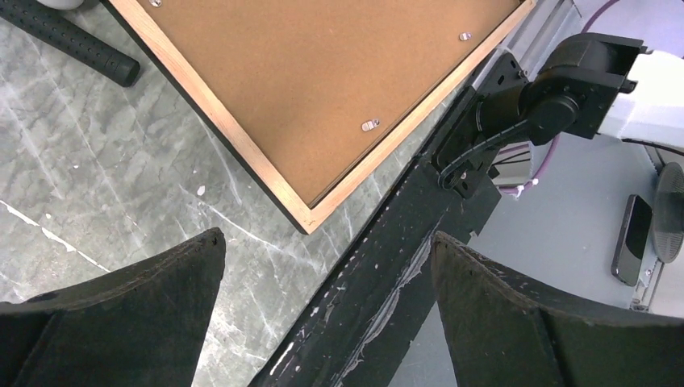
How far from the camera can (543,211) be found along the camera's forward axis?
0.479m

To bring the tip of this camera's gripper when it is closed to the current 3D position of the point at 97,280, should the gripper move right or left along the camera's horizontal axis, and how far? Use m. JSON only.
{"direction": "left", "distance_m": 0.057}

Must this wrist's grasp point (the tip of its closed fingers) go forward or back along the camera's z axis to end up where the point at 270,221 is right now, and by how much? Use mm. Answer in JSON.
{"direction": "forward", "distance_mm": 150}

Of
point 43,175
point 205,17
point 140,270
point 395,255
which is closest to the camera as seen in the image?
point 140,270

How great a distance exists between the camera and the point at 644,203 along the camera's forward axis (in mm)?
606

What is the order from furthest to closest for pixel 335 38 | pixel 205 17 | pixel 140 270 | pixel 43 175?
pixel 335 38, pixel 205 17, pixel 43 175, pixel 140 270

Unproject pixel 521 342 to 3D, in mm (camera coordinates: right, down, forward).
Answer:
(38, 31, 73)

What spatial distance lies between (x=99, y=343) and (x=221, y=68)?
0.800 feet

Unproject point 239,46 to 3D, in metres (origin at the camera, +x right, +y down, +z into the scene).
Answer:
(-0.082, -0.121, 0.280)

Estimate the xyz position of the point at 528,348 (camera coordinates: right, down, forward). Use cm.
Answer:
(3.8, 3.1, 7.0)

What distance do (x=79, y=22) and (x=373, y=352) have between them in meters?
0.359

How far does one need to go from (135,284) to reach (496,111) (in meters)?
0.383

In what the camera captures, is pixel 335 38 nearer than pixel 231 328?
No

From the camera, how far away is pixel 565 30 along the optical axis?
1.703 feet

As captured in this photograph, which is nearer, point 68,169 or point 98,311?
point 98,311

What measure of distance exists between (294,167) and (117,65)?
14.5 cm

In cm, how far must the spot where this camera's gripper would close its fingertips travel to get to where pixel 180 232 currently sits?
16.5

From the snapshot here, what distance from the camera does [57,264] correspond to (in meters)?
0.229

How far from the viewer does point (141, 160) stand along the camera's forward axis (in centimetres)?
25.4

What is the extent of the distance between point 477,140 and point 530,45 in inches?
7.45

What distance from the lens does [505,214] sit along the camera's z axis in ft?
1.446

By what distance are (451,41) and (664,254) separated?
0.635 metres

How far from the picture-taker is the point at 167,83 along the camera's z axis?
26.3cm

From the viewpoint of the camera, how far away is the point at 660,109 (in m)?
0.266

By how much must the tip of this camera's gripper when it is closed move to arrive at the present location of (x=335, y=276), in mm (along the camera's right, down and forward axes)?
(0, 59, 180)

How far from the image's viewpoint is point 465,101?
0.412m

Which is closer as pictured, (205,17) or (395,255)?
(205,17)
